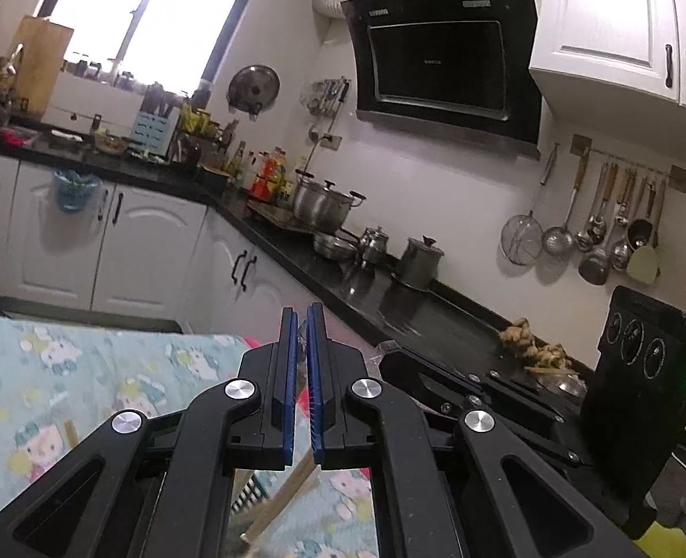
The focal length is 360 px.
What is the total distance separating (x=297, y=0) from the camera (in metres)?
1.684

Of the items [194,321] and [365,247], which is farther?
[194,321]

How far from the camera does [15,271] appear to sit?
0.969 meters

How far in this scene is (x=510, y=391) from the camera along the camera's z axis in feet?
0.582

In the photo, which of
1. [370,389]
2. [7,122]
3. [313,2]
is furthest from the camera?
[313,2]

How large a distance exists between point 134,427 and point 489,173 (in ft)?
4.240

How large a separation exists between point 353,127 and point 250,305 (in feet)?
3.439

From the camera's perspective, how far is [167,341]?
641 millimetres

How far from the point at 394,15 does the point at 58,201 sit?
1416mm

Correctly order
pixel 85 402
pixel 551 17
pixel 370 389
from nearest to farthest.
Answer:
pixel 370 389, pixel 85 402, pixel 551 17

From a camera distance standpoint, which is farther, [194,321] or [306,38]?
[306,38]

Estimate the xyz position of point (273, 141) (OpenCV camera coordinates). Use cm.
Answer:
(-39.7, -79.8, 196.8)

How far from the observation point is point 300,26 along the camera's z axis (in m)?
1.770

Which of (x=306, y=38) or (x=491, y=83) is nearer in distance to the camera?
(x=491, y=83)

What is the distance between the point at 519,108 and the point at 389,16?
62.0cm

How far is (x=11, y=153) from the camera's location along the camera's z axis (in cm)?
78.9

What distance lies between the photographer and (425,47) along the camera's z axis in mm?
1091

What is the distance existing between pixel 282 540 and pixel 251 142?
1.920 metres

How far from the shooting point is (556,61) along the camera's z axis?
0.691 m

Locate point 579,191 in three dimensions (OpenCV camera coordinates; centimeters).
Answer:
(74.5, -23.9, 92.0)

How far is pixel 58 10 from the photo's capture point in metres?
0.981

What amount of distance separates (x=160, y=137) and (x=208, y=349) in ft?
4.552

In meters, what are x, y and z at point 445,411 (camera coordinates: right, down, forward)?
(0.048, 0.060, 0.152)
